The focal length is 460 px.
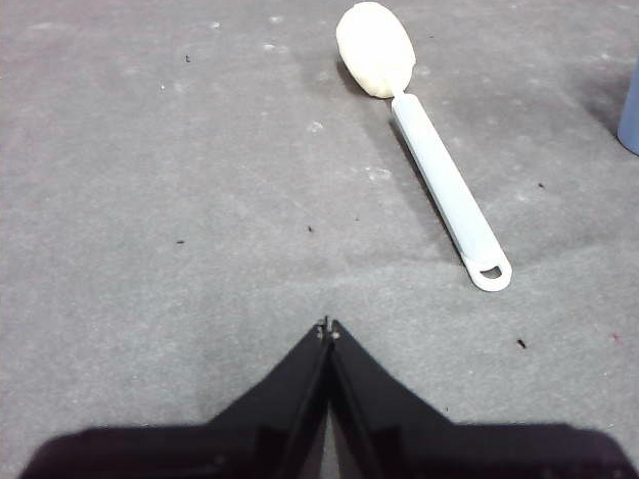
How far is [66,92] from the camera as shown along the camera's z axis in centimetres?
39.5

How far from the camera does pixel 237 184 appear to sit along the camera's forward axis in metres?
0.300

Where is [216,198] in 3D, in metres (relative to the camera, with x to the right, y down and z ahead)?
(-0.064, -0.025, 0.290)

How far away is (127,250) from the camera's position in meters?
0.259

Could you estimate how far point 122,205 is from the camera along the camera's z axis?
28.7 cm

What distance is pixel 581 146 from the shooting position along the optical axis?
318 mm

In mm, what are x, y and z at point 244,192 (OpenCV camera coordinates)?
(-47, -30, 293)

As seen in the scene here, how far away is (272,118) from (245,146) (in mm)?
41

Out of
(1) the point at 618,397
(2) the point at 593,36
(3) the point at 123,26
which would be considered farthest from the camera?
(3) the point at 123,26

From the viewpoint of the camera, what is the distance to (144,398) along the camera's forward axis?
7.71 inches

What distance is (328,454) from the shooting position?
0.578ft

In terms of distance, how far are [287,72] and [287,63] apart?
17 mm

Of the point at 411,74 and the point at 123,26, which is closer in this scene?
the point at 411,74

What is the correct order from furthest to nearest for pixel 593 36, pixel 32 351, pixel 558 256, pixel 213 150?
pixel 593 36 > pixel 213 150 > pixel 558 256 > pixel 32 351

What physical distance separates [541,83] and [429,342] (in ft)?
0.931

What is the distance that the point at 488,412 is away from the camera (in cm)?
18.6

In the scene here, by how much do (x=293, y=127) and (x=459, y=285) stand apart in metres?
0.181

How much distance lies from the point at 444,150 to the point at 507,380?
0.487 feet

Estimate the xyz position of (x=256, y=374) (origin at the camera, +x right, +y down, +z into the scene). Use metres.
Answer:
(-0.027, 0.059, 0.201)

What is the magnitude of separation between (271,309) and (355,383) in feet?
0.449

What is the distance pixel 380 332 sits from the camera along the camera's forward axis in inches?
8.43

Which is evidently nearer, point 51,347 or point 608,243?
point 51,347
